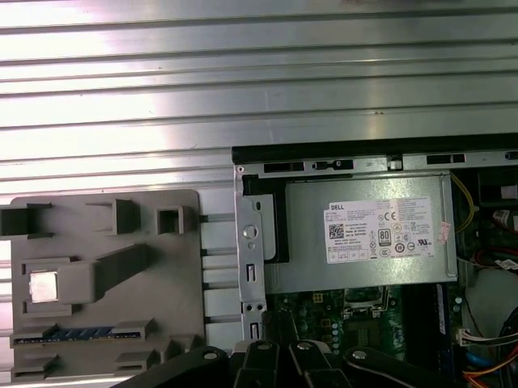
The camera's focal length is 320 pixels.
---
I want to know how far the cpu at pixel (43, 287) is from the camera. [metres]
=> 0.354 m
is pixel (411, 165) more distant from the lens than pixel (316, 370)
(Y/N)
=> Y
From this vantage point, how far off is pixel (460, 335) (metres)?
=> 0.341 m
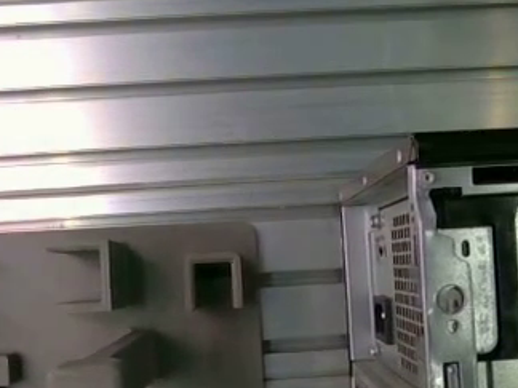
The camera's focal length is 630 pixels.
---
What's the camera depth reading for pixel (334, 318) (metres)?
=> 0.377 m
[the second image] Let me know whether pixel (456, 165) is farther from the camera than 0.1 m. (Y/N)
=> Y
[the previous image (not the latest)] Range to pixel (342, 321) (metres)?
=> 0.360 m
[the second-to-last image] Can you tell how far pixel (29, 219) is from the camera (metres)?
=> 0.366 m
